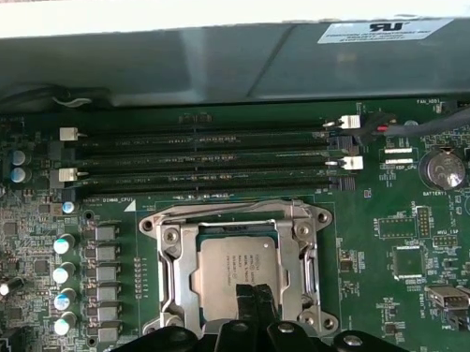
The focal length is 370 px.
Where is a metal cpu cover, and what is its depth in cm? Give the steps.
Pixel: (208, 255)
Edge pixels: (159, 272), (317, 267)
Size in pixels = √((317 - 159)² + (272 - 267)²) = 158 px
Actual size ≈ 8.2 cm
Distance from the camera = focal length · actual size / size in pixels = 370 · 8.2 / 158 = 19.2 cm
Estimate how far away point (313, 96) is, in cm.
19.7
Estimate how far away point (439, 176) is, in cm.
19.6
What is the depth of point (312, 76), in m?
0.151
